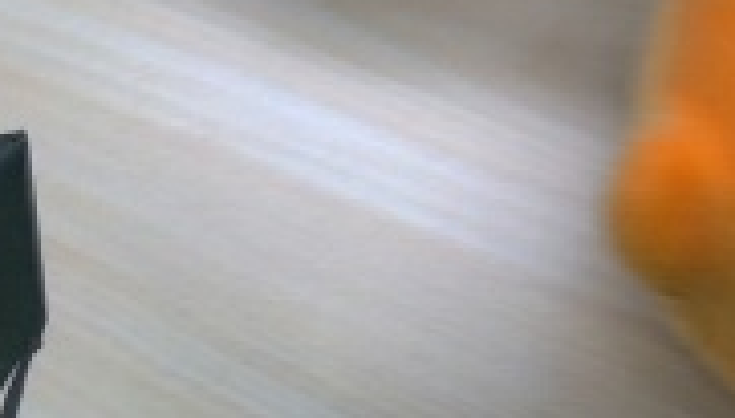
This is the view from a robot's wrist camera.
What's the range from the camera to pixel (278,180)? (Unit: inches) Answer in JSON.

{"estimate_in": 8.4}

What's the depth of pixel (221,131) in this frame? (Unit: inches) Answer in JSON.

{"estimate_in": 8.7}

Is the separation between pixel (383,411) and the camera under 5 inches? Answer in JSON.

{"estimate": false}

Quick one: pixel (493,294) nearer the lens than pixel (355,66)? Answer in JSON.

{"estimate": true}

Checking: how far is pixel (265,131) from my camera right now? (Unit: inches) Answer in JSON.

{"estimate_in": 8.6}

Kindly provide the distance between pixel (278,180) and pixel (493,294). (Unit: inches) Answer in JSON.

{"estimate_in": 2.3}

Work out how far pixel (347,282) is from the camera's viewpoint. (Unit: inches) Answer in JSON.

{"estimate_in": 7.8}

